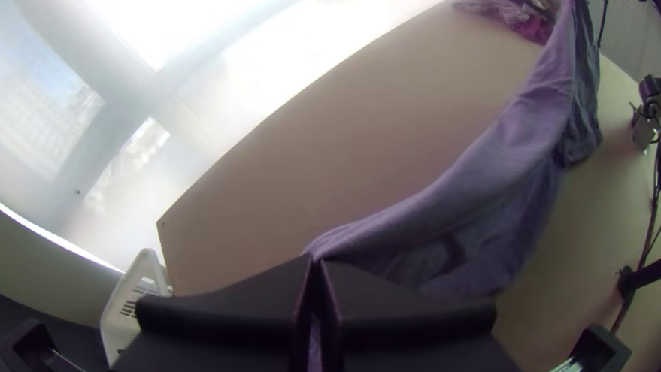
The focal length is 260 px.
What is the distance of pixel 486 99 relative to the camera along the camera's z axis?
1.318 ft

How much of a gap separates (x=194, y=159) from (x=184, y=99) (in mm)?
182

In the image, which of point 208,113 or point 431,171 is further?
point 208,113

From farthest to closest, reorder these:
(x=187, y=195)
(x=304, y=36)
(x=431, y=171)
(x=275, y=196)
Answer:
(x=304, y=36)
(x=187, y=195)
(x=275, y=196)
(x=431, y=171)

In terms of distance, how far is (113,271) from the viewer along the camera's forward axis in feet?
2.18

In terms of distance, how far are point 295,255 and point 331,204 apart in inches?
3.76

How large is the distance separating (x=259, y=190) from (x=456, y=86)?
1.407 feet

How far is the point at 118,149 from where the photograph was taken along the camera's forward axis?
0.49 m

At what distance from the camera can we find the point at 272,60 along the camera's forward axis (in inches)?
24.47

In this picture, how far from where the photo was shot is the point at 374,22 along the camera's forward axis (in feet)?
2.29

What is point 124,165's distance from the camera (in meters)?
0.53

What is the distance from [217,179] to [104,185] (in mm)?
372

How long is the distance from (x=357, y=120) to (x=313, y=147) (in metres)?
0.10

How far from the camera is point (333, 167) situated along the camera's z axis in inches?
17.17

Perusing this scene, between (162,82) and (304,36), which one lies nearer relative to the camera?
(162,82)

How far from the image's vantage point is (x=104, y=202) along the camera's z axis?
0.53 meters

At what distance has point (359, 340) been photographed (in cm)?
3.9

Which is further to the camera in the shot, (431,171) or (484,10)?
(484,10)

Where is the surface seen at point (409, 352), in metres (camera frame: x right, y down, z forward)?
(0.015, 0.030, 0.039)

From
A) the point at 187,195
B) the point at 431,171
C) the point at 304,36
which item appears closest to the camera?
the point at 431,171

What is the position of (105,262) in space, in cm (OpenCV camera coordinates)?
(-78.1, 26.5, 62.3)

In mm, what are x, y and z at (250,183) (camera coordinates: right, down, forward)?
(-152, -5, 480)

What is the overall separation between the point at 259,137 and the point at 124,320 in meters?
0.67
